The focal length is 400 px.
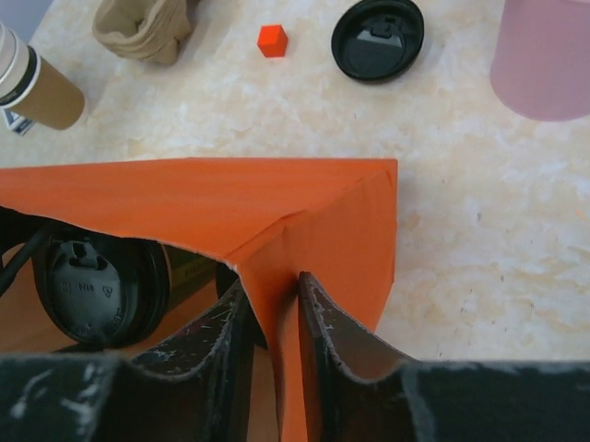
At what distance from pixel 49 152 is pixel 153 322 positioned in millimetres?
454

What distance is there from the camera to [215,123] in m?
0.473

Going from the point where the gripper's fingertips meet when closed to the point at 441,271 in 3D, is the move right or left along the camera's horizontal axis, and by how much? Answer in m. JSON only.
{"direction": "right", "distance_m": 0.134}

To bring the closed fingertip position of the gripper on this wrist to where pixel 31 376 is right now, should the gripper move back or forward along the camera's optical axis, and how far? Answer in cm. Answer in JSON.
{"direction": "back", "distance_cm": 11.6}

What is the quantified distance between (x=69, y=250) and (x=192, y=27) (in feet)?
1.354

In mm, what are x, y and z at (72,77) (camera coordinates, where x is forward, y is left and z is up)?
(584, 332, 214)

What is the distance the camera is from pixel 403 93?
406 millimetres

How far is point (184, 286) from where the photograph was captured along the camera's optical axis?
0.821 ft

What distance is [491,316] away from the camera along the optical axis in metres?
0.328

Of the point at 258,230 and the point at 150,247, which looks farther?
the point at 150,247

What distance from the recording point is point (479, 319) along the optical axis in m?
0.330

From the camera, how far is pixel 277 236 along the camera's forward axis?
0.428ft

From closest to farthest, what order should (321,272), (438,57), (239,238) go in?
(239,238), (321,272), (438,57)

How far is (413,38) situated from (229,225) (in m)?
0.351

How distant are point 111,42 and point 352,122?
302 millimetres

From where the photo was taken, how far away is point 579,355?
0.992ft

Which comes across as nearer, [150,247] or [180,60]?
[150,247]

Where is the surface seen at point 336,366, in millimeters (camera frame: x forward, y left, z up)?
(70, -7, -26)

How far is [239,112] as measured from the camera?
1.529ft

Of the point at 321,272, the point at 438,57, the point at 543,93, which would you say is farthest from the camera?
the point at 438,57

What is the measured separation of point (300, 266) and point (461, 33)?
1.196 ft

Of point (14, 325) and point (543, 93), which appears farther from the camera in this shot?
point (543, 93)

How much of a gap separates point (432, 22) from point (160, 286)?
1.247ft

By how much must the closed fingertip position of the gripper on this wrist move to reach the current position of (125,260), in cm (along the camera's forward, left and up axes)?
(6.3, 8.4, 0.0)

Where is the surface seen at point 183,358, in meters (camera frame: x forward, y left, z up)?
(0.072, 0.020, -0.025)

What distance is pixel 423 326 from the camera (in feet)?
1.123

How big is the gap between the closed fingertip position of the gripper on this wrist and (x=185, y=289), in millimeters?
124
